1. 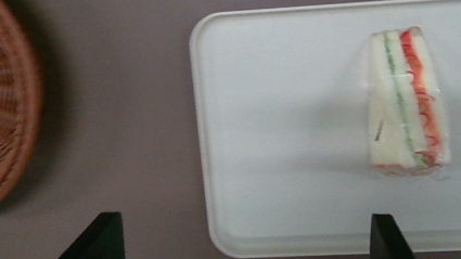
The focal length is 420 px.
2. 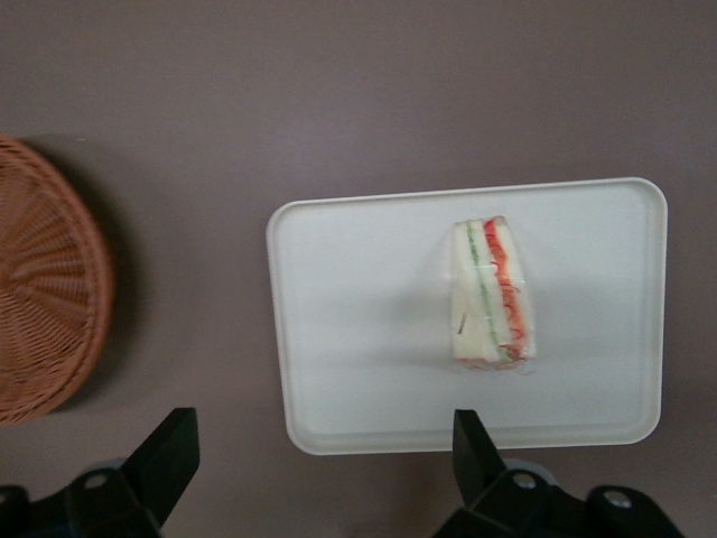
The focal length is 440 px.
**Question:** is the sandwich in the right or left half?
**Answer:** right

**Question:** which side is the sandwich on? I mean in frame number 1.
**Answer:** right

